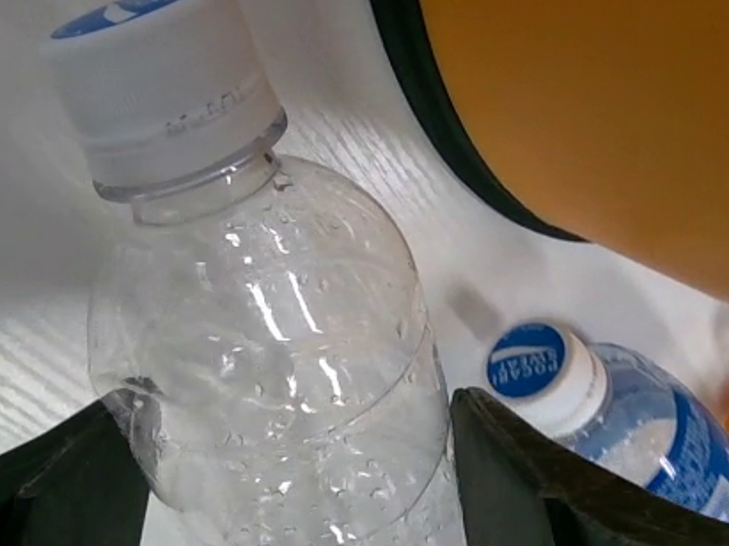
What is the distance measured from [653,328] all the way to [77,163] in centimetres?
22.4

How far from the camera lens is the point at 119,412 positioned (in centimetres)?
11.8

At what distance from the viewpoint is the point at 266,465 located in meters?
0.120

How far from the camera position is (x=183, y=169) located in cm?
10.6

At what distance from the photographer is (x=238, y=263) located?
0.374 feet

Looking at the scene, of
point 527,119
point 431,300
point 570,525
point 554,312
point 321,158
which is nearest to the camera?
point 570,525

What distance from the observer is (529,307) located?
0.237 metres

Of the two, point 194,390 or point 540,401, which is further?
point 540,401

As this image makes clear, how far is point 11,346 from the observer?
154 millimetres

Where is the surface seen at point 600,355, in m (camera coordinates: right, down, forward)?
(0.077, 0.027, 0.229)

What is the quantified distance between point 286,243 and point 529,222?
113mm

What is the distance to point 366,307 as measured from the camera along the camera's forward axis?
125 millimetres

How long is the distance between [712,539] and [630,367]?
164mm

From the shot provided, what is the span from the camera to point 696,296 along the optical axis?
284mm

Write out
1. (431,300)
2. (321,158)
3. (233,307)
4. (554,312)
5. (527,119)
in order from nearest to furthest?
(233,307) < (527,119) < (321,158) < (431,300) < (554,312)

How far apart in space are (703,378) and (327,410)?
25.0 centimetres

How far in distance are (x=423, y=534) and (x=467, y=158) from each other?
0.095 m

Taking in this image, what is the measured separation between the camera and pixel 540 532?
0.085 meters

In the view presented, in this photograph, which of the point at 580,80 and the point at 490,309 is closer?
the point at 580,80

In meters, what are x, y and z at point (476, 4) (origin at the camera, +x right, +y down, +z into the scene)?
(0.022, -0.053, 0.141)

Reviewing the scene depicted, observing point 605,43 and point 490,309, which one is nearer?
point 605,43

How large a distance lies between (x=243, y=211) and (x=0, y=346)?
79mm

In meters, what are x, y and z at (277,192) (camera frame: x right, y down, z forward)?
(-0.015, -0.013, 0.116)
